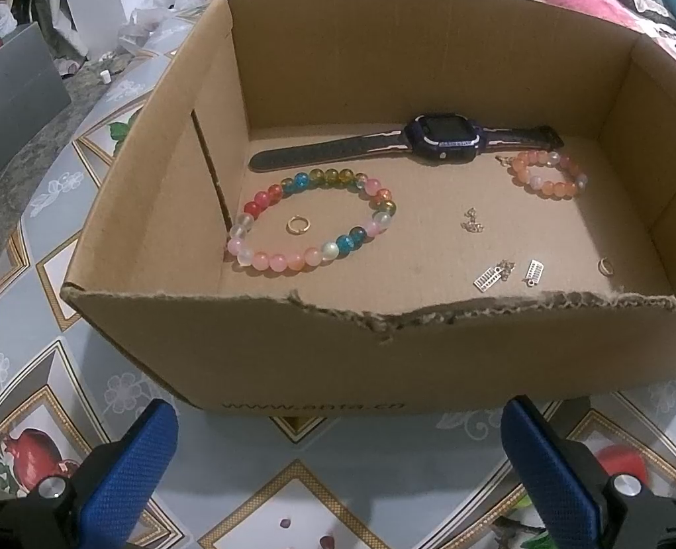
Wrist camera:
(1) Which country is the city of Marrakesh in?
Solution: Marrakesh is in Morocco.
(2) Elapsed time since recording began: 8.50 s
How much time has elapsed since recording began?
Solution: 8.50 s
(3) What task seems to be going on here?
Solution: Sorting or picking up jewelry
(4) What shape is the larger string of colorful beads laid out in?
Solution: It is laid out in a rounded loop.
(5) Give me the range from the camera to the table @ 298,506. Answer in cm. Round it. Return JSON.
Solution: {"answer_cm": 16}
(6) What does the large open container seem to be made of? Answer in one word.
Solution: Cardboard
